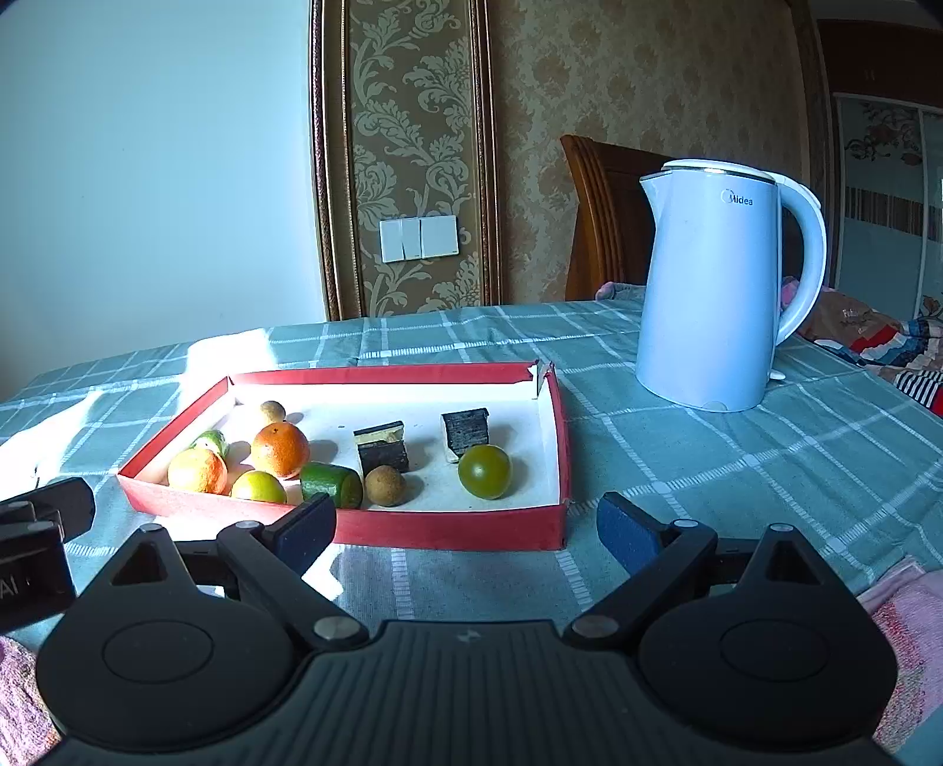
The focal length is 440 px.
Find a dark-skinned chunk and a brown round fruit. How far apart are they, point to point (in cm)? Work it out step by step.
Dark-skinned chunk: pixel (383, 447), depth ≈ 28.9 cm
Brown round fruit: pixel (385, 485), depth ≈ 26.6 cm
Offset in the image plane ≈ 2.2 cm
Depth offset = 28.9 - 26.6 = 2.3 cm
Distance = sqrt(offset in the image plane^2 + depth offset^2) = sqrt(2.2^2 + 2.3^2) = 3.2 cm
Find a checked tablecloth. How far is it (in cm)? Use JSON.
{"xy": [736, 471], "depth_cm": 28.5}
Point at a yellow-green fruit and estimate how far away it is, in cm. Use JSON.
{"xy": [257, 487], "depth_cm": 24.6}
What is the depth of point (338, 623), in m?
0.06
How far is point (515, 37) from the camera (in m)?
0.85
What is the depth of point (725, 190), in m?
0.30
